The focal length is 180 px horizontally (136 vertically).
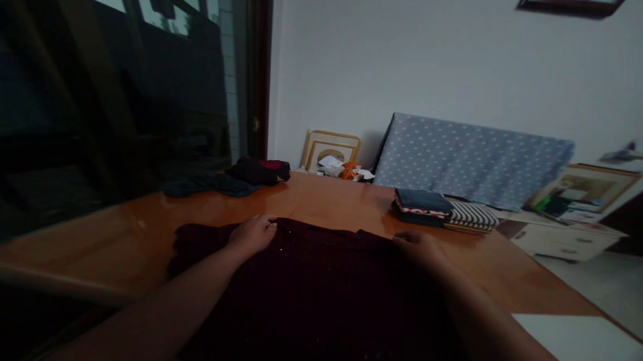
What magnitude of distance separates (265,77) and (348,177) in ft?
3.485

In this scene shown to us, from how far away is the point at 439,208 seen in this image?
21.97 inches

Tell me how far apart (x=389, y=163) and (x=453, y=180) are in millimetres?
583

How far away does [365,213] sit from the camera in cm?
62.0

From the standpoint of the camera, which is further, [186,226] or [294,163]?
[294,163]

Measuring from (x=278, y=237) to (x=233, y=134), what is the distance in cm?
138.6

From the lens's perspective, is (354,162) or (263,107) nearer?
(263,107)

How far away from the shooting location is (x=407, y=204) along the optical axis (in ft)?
1.853

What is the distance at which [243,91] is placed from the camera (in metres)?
1.265

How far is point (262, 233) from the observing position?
385 millimetres

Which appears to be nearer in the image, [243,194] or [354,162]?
[243,194]

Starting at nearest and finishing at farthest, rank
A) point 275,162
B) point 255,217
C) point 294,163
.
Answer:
point 255,217 < point 275,162 < point 294,163

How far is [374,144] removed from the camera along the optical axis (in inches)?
57.61

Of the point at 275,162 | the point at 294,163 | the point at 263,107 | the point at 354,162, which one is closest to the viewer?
the point at 275,162

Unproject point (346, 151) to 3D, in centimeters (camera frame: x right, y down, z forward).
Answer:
(22.6, -33.8, 154.5)

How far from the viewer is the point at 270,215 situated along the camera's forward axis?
17.89 inches

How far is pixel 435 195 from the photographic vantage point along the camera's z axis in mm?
609

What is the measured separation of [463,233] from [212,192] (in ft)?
2.914

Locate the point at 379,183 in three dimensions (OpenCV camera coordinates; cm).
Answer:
(49.2, 3.1, 145.2)

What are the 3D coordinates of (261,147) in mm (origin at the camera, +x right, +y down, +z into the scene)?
(-472, -345, 1465)

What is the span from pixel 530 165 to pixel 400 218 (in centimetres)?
153.3

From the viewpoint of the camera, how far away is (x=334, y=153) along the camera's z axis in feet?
5.222

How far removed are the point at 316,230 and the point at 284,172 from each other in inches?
16.77
